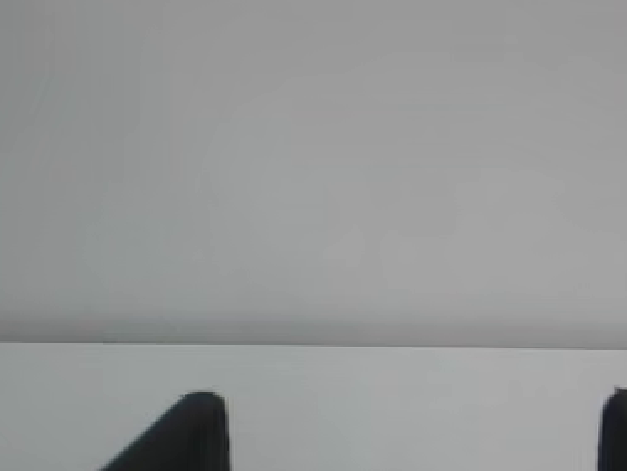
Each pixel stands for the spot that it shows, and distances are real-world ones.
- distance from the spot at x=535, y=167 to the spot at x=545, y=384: 13 cm
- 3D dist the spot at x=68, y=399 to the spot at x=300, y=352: 13 cm
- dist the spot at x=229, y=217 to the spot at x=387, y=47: 14 cm
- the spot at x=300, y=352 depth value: 49 cm
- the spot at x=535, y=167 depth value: 41 cm
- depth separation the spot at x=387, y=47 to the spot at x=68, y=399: 10 cm
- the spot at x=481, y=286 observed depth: 47 cm
